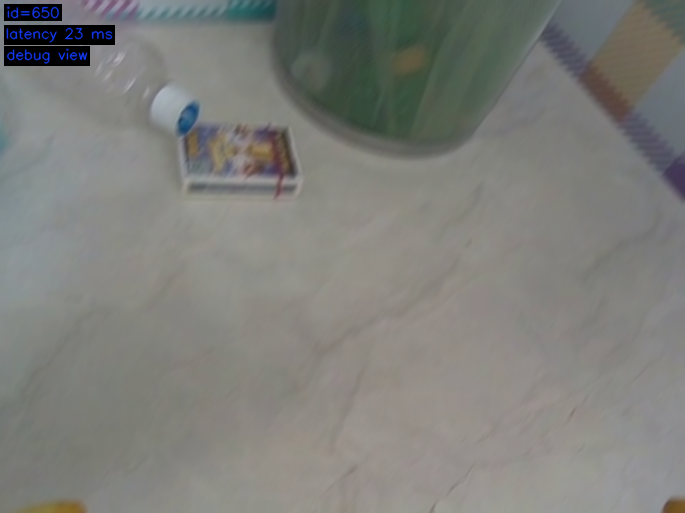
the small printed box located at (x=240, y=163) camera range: 41.6 cm
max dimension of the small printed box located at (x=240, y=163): 8.7 cm
